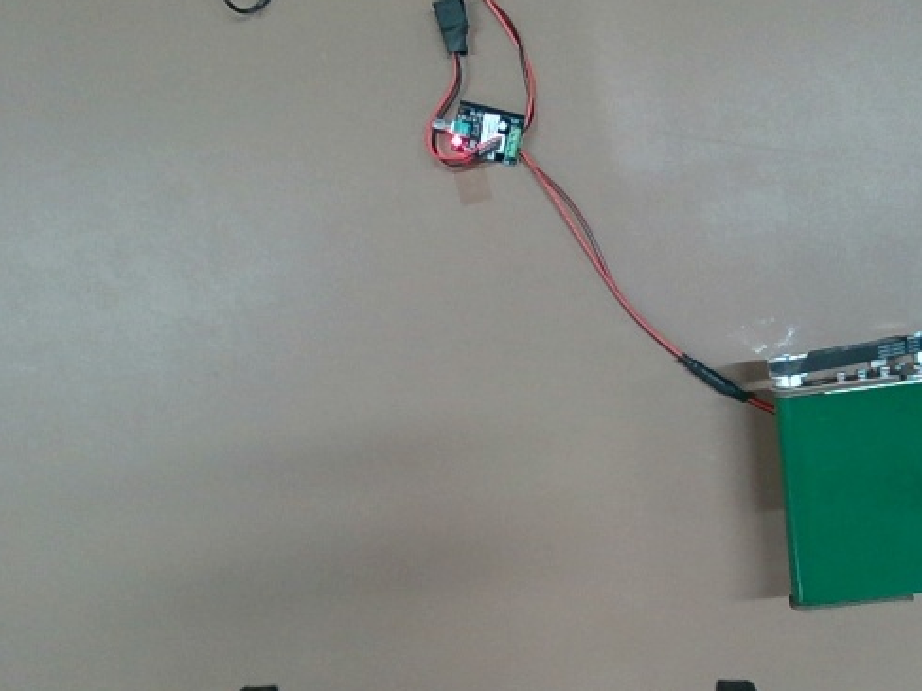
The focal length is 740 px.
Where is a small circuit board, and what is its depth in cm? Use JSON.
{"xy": [487, 131], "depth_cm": 52.4}
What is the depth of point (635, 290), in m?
0.549
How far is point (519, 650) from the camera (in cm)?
60.5
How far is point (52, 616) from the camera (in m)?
0.627
